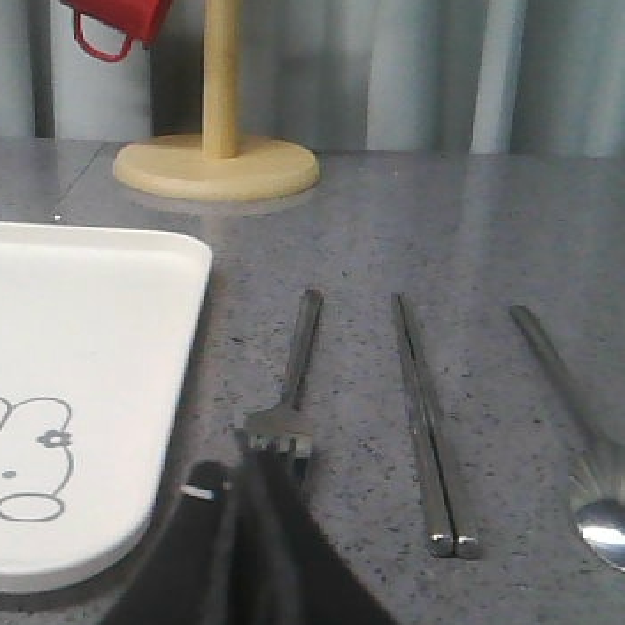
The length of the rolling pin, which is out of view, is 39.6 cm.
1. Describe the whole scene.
A white tray with a line-drawn cartoon character sits on the left of a speckled grey surface, with a metal fork, a pair of metal chopsticks and a metal spoon laid out to its right. Behind them is a round wooden base with an upright post, and part of a red mug is visible at the top left. Pale curtains hang in the background, and the dark gripper shows at the bottom of the view.
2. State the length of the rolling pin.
The rolling pin is 39.6 cm long.
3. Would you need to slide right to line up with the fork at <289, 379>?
yep
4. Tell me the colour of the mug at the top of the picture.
The mug is red.
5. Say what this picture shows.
It shows metal cutlery and chopsticks beside a white tray on a speckled grey surface, with a wooden stand and a red mug behind them.
